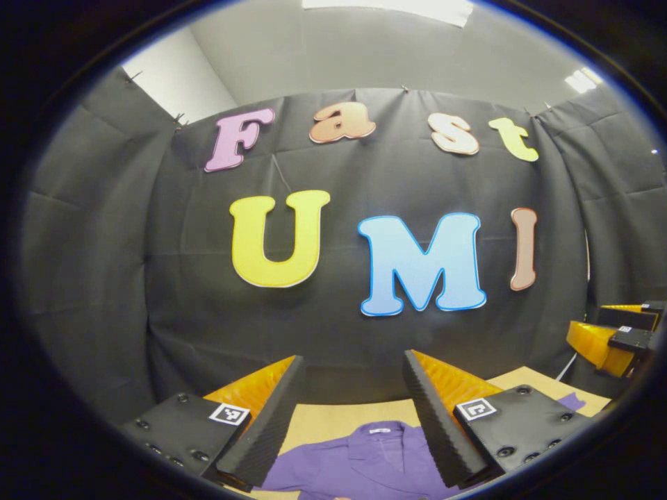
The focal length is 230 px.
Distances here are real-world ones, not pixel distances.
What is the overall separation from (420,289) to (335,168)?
1.602ft

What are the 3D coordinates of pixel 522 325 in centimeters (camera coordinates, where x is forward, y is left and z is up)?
(53.2, -66.4, -30.3)

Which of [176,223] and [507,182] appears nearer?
[507,182]

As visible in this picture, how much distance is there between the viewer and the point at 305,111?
0.683 meters

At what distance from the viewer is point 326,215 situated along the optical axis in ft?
2.110

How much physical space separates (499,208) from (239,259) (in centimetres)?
87.0

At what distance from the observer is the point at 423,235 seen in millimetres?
604

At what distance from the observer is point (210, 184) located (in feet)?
2.326

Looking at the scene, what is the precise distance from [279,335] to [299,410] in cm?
30.9

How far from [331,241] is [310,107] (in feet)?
1.947

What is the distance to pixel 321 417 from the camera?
50.4 cm

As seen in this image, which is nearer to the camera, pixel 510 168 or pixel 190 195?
pixel 510 168

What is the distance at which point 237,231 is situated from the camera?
2.206 ft

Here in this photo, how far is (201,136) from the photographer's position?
743 mm

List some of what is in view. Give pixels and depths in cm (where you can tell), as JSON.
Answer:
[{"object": "table", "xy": [338, 416], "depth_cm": 50.8}, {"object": "purple garment", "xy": [365, 462]}]

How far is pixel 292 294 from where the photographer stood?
635 mm

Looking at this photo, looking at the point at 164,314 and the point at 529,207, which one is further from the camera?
the point at 164,314

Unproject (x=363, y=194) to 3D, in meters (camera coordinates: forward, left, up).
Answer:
(0.636, -0.088, 0.189)
